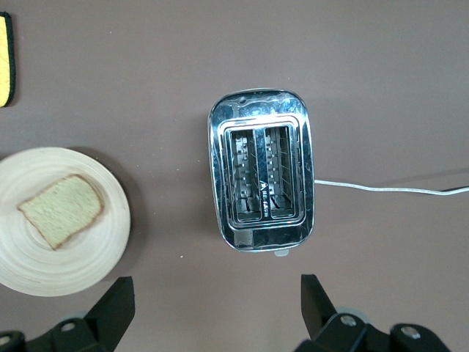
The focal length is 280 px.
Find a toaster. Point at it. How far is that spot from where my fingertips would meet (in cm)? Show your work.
Where the fingertips would meet: pixel (217, 280), depth ≈ 16.4 cm
Toaster: pixel (262, 177), depth ≈ 42.5 cm
Forward = object depth − fingertip depth = 42.5 − 16.4 = 26.1 cm
Right of the fingertips ≈ 5.0 cm
Down from the fingertips ≈ -6.0 cm
Total distance = √(forward² + right² + down²) = √(26.1² + 5.0² + (-6.0)²) = 27.2 cm
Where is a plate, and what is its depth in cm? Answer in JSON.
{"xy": [102, 259], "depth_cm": 61.0}
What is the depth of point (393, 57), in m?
0.571
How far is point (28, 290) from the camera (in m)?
0.617
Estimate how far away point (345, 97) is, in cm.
58.2
